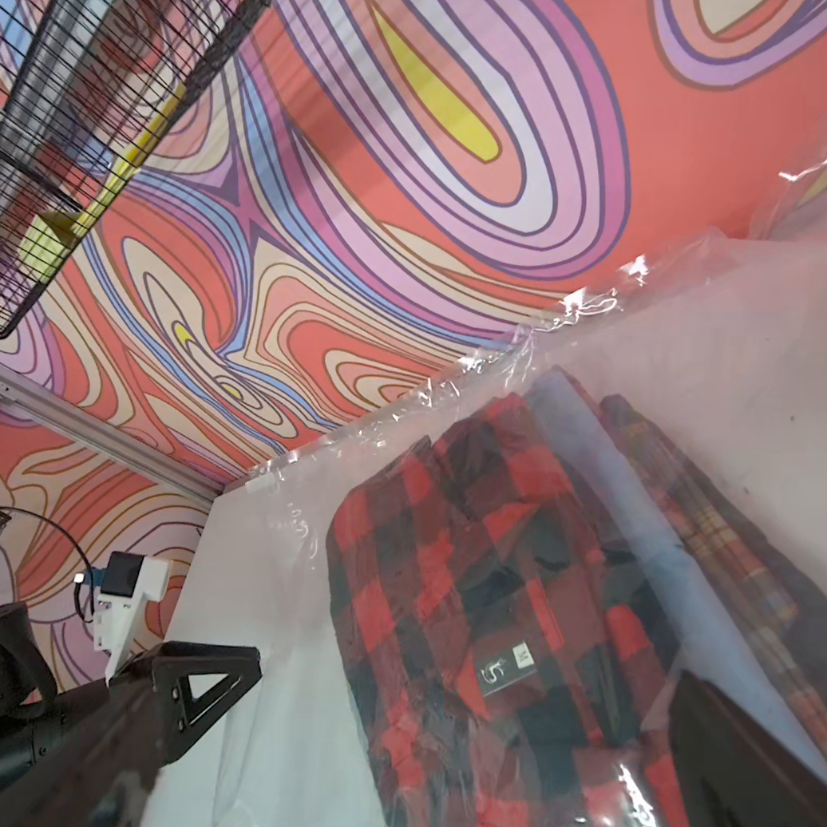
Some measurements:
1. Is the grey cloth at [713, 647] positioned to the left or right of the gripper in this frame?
Right
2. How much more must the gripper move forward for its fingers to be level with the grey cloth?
12.5 centimeters
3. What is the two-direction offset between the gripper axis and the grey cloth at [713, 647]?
Right 13.9 centimeters / down 13.0 centimeters
